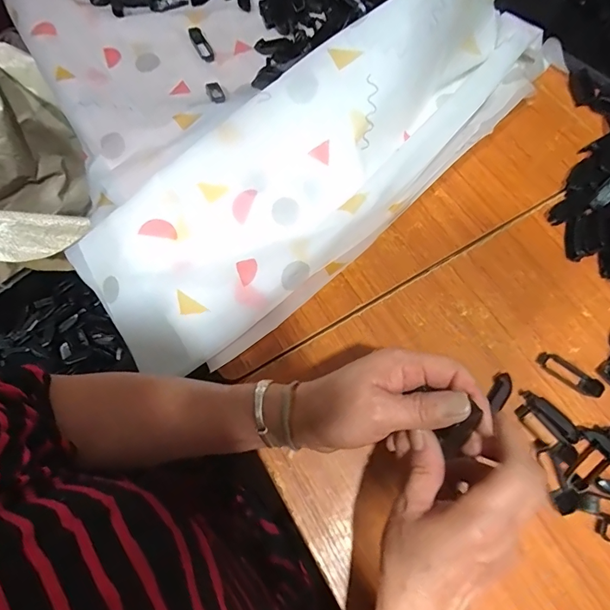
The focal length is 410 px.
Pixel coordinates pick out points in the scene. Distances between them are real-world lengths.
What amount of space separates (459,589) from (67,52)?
2.347 feet

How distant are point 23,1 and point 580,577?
92.8 cm

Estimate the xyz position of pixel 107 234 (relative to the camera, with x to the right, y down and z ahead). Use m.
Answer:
(-0.209, -0.075, 0.436)

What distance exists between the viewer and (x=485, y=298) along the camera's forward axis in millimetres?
417

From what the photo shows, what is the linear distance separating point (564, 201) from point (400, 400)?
0.33 m

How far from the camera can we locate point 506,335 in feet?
1.32

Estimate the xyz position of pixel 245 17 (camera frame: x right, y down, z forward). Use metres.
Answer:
(-0.081, -0.388, 0.560)

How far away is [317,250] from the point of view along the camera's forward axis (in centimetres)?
40.8

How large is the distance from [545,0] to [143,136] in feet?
1.75

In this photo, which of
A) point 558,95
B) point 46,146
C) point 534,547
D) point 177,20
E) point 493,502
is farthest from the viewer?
point 46,146

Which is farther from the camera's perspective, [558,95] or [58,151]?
[58,151]

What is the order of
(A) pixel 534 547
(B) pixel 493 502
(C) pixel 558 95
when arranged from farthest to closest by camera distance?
(C) pixel 558 95, (A) pixel 534 547, (B) pixel 493 502

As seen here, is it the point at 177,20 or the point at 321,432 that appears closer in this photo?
the point at 321,432

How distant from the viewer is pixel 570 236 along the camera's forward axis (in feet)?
1.40

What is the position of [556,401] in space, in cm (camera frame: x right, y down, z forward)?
(23.1, 8.9, 37.8)

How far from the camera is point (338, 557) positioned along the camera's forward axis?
33.8 cm

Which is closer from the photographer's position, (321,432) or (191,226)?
(321,432)

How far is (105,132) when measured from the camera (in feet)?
1.61

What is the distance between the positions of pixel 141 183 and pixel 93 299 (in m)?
0.47

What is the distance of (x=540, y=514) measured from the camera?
0.34m

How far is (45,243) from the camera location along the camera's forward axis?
592 mm

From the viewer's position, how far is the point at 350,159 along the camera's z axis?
0.44 metres

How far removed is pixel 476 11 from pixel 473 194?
190 millimetres
